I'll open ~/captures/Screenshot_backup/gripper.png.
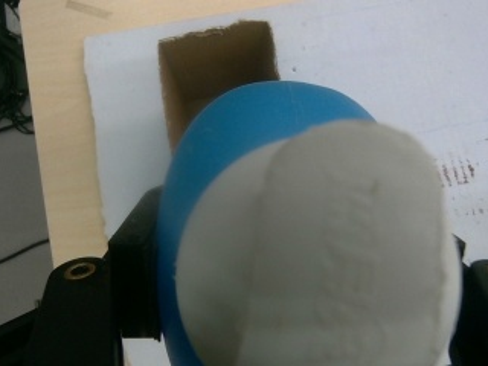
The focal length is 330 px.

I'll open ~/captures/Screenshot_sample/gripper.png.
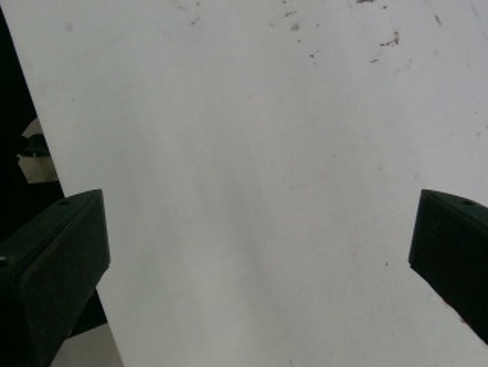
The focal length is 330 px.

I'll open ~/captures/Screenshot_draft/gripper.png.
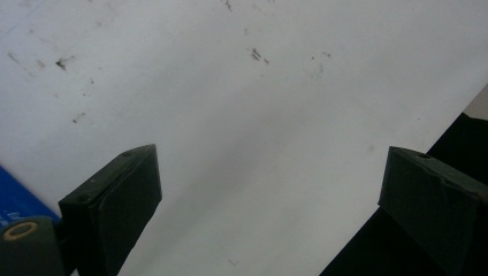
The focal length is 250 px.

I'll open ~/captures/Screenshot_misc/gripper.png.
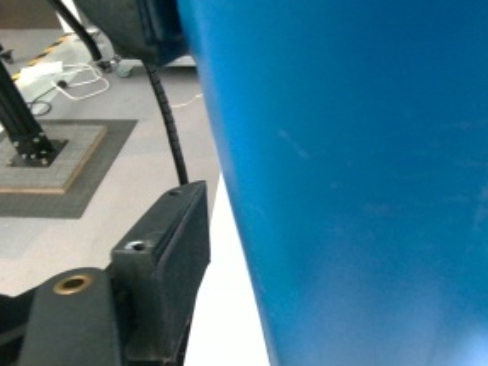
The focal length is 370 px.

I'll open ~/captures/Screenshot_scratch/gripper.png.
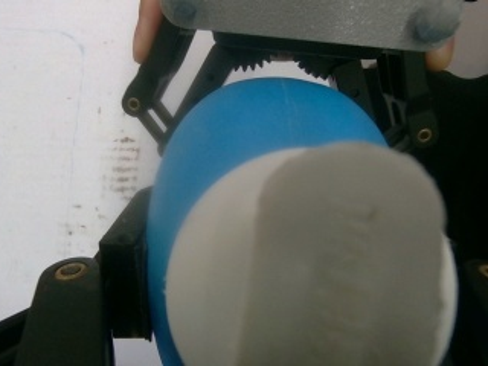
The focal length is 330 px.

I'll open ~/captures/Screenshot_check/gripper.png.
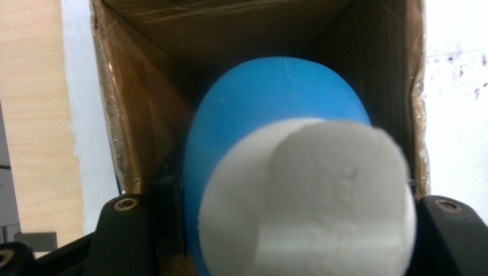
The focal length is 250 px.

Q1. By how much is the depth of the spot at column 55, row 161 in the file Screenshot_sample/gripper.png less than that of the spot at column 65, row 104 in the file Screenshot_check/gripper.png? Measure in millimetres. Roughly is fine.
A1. 34 mm

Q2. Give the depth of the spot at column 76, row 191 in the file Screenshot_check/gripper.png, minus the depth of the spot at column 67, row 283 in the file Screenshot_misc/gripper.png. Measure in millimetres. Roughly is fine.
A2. 184 mm

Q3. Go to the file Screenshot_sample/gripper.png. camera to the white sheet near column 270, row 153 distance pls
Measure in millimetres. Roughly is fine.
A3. 217 mm

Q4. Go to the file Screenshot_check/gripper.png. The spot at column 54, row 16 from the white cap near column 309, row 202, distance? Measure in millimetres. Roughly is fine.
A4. 305 mm

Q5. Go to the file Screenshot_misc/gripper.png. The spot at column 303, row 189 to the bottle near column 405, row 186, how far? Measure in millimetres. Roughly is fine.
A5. 12 mm

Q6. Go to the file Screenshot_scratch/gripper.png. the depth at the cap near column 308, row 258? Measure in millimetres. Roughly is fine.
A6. 57 mm

